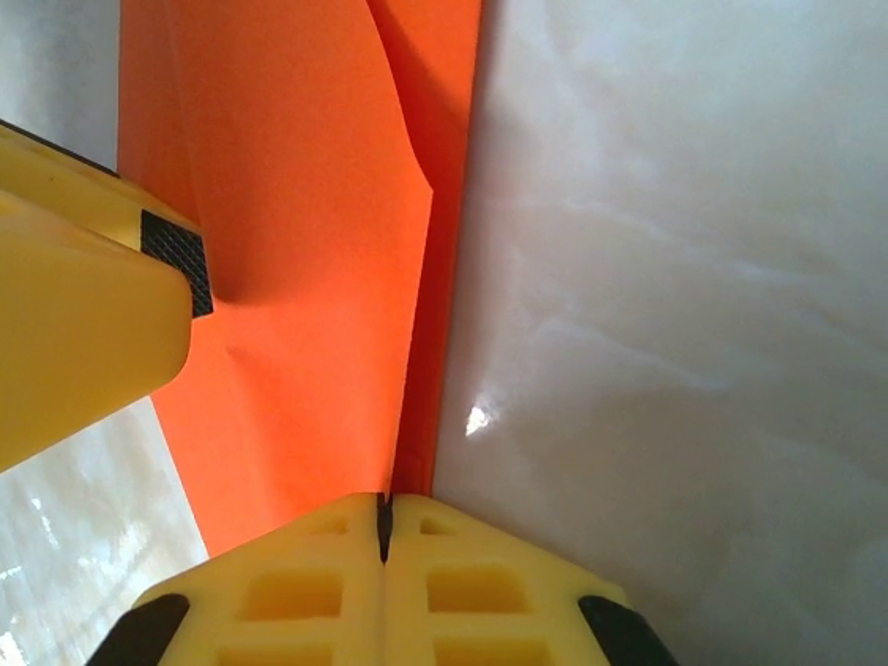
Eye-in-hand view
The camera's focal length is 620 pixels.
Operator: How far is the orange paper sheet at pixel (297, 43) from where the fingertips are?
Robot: 0.08 m in a straight line.
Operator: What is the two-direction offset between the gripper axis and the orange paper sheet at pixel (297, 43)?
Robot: Move the gripper 0.01 m to the left and 0.07 m up.
